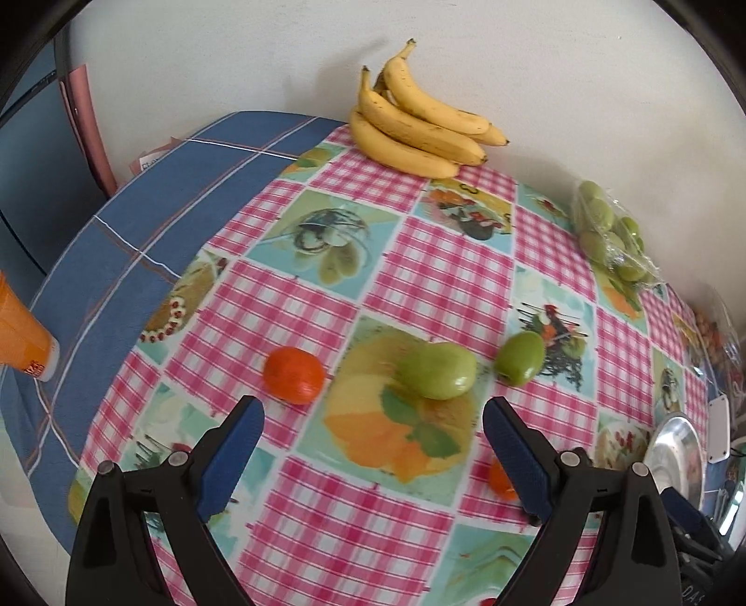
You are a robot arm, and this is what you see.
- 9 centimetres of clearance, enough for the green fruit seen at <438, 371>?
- Yes
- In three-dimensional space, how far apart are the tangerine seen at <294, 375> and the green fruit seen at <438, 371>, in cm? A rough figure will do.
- Around 9 centimetres.
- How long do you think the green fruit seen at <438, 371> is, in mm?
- My estimate is 57 millimetres.
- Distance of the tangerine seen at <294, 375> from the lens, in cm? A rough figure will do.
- 17 centimetres from the camera.
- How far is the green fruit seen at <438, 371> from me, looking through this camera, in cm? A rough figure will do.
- Estimated at 18 centimetres.
